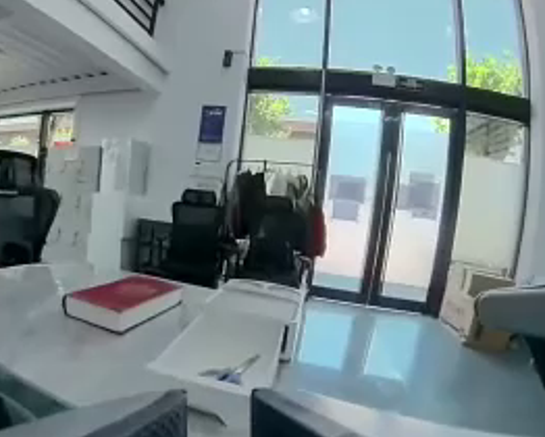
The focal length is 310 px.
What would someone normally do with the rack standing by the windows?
It is normally used for hanging up clothes.
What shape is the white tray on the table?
Rectangular, with low sides
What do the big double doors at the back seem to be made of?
They seem to be made of glass panels set in dark frames, probably metal.
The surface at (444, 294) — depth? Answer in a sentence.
Its depth is about 3.54 m.
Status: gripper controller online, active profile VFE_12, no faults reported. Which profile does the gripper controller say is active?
The active profile is VFE_12.
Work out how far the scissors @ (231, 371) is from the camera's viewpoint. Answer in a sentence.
I'd estimate 0.48 m.
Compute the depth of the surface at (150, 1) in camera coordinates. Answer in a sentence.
It's 3.47 m away.
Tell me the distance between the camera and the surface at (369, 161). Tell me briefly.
Maybe 3.74 m.
